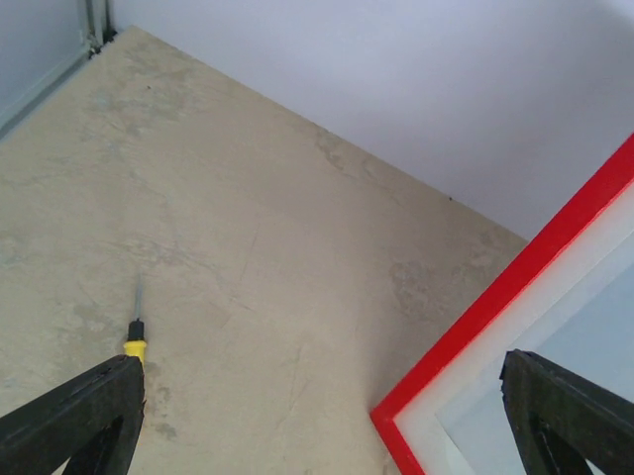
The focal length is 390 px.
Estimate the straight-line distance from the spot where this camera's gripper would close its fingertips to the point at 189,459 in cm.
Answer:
30.3

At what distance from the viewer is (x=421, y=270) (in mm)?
524

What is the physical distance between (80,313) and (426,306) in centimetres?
38.8

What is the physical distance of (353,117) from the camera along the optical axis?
0.541m

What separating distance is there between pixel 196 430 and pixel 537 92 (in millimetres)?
503

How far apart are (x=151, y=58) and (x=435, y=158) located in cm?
41.2

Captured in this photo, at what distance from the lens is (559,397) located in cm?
7.2

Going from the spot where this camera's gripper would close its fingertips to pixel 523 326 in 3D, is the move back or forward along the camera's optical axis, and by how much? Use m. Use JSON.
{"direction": "forward", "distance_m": 0.187}

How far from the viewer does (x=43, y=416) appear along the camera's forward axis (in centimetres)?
6.4

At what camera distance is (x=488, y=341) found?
0.297m

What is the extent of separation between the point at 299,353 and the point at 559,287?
0.250 metres

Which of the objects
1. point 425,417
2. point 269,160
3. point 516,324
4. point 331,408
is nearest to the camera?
point 516,324

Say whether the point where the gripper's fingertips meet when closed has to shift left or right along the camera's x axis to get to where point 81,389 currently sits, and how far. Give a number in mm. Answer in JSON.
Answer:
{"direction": "left", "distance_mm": 47}

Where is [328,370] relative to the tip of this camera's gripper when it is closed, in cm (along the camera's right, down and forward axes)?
(0.9, 10.7, 31.7)

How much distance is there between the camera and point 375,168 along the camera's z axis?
578 millimetres

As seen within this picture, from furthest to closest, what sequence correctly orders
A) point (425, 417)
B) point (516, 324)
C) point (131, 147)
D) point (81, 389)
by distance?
1. point (131, 147)
2. point (425, 417)
3. point (516, 324)
4. point (81, 389)

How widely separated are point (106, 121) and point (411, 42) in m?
0.359

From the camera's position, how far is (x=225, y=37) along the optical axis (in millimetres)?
495

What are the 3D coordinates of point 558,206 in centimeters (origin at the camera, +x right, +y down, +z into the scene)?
(35.4, -4.8, 56.6)

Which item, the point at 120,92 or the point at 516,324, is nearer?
the point at 516,324

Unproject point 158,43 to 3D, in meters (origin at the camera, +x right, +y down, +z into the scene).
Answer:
(-0.218, -0.266, 0.521)

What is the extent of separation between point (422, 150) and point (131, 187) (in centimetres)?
38.5

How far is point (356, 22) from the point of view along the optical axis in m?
0.433

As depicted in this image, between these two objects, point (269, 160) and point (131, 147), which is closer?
point (131, 147)

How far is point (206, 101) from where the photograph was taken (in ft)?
1.672

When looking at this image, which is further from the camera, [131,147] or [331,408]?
[131,147]

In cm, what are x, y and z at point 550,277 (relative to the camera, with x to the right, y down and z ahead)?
(16.3, 2.7, 26.9)
